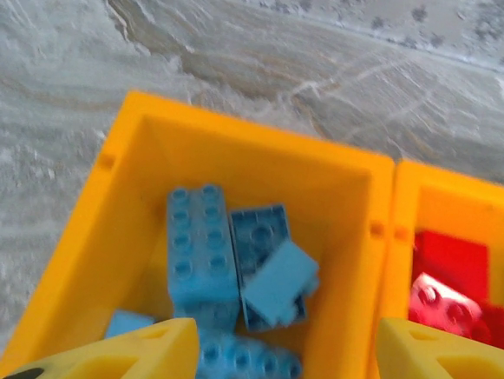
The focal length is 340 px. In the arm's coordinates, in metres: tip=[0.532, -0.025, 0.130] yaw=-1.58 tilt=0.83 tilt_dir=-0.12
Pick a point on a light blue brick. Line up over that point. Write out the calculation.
Light blue brick: pixel (279, 280)
Where the gripper would land: (264, 340)
Error right in the image ≈ 0.003 m
Error up in the image ≈ 0.024 m
Image right, in the arm's axes = (cos(yaw), sin(yaw)) = (cos(-1.58), sin(-1.58)) = (-0.009, -1.000)
Image up, in the arm's axes = (-sin(yaw), cos(yaw)) = (1.000, -0.009)
Move = error right × image right + error up × image up = 0.003 × (-0.009, -1.000) + 0.024 × (1.000, -0.009) = (0.024, -0.003) m
Target = tip + move = (0.532, -0.025) + (0.024, -0.003) = (0.556, -0.028) m
Length of the move = √(0.024² + (-0.003)²) = 0.024 m
Lined up already (within 0.02 m)? 0.024 ≥ 0.02, so no
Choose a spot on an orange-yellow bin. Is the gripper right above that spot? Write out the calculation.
Orange-yellow bin: pixel (252, 148)
Where the gripper would land: (264, 340)
Error right in the image ≈ -0.011 m
Error up in the image ≈ 0.078 m
Image right, in the arm's axes = (cos(yaw), sin(yaw)) = (cos(-1.58), sin(-1.58)) = (-0.009, -1.000)
Image up, in the arm's axes = (-sin(yaw), cos(yaw)) = (1.000, -0.009)
Move = error right × image right + error up × image up = -0.011 × (-0.009, -1.000) + 0.078 × (1.000, -0.009) = (0.078, 0.010) m
Target = tip + move = (0.532, -0.025) + (0.078, 0.010) = (0.610, -0.015) m
Length of the move = √(0.078² + 0.010²) = 0.079 m
Lined up (within 0.02 m)? 0.079 ≥ 0.02, so no
